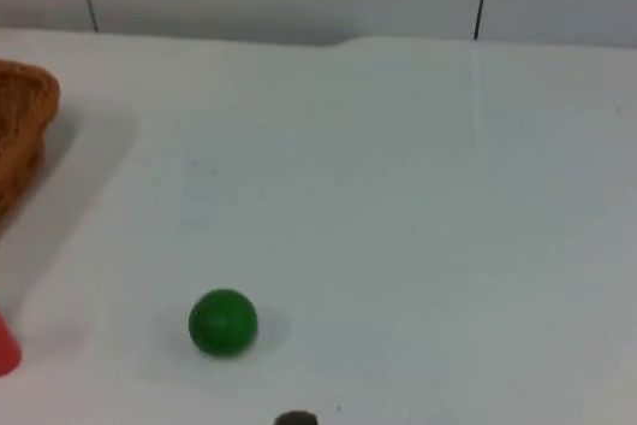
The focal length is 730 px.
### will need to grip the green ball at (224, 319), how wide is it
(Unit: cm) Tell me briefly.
4.3 centimetres, roughly.

